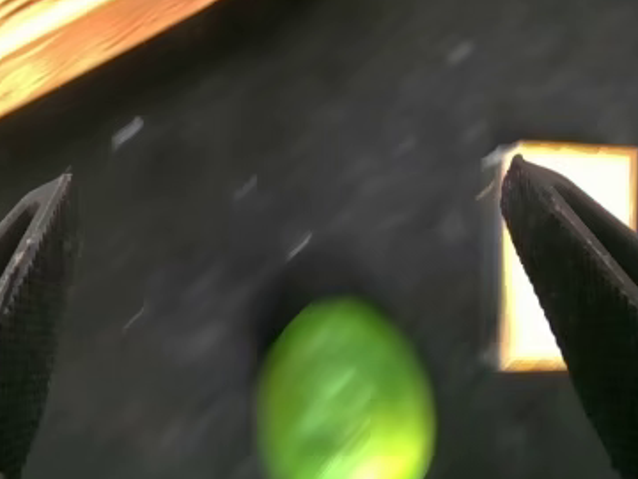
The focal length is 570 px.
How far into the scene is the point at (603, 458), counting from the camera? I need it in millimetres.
306mm
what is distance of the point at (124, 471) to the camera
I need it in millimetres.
245mm
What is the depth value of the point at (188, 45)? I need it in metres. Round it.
0.24m
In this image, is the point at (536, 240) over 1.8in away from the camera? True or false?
true
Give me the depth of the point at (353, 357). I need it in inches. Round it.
9in
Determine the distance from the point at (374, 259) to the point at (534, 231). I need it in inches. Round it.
6in
